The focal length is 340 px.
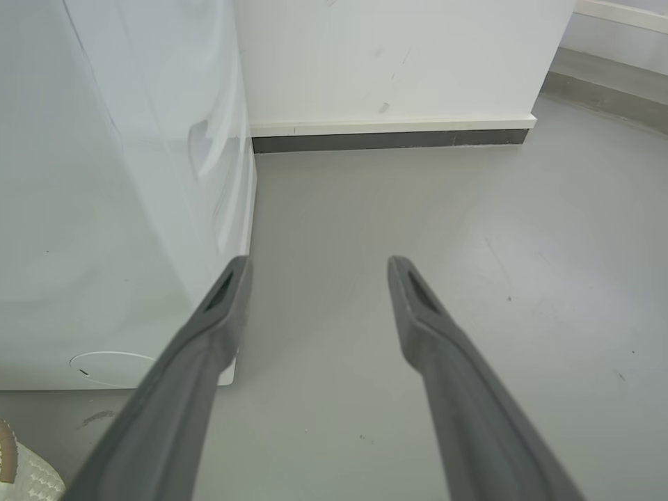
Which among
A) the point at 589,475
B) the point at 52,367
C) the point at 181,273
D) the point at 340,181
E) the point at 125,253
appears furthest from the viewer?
the point at 340,181

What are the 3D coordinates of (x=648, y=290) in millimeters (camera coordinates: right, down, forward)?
(549, 70, 608)

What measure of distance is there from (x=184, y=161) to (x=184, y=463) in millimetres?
266

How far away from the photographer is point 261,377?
0.47 meters

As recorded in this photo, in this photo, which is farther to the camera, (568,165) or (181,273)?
(568,165)

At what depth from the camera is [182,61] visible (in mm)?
286

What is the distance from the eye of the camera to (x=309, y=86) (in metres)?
0.75

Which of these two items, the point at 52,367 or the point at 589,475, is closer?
the point at 52,367

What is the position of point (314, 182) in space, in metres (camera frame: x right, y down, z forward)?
(-0.047, -0.155, 0.779)

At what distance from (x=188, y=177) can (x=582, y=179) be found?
2.918ft

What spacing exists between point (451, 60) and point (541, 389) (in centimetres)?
64.4

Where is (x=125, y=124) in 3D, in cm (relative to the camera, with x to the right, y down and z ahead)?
(-11.7, -7.1, 18.2)

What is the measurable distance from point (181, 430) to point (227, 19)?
626 millimetres

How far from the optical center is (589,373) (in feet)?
1.65

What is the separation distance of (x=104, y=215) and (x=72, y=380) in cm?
30.7

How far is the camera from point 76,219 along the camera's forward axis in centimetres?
20.9

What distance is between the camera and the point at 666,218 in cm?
74.1

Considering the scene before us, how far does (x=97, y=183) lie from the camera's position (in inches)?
7.54

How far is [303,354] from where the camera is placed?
1.644 feet

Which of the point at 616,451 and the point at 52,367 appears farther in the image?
the point at 616,451

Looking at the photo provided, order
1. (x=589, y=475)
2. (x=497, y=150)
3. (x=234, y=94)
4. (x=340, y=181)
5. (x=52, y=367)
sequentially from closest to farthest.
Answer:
(x=52, y=367) → (x=589, y=475) → (x=234, y=94) → (x=340, y=181) → (x=497, y=150)

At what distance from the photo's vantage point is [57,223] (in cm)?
21.0

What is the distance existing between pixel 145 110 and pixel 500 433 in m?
0.24
